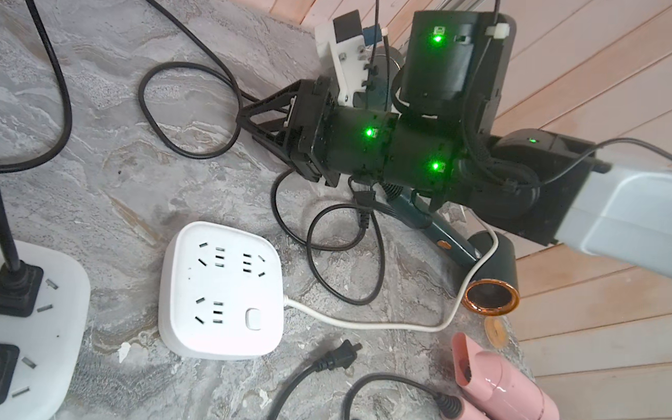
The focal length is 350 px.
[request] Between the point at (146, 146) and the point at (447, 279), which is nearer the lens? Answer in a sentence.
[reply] Looking at the point at (447, 279) and the point at (146, 146), the camera sits closer to the point at (146, 146).
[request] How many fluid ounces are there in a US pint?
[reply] 16 fluid ounces
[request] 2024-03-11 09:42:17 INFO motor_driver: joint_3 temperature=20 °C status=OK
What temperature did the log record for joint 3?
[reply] 20 °C
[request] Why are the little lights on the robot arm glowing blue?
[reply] They're actually green.
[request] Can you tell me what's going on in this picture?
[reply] A black robot arm with green lights reaches over a grey marbled surface holding white power strips, black cables and a couple of hair dryers.
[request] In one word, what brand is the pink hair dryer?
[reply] Unknown
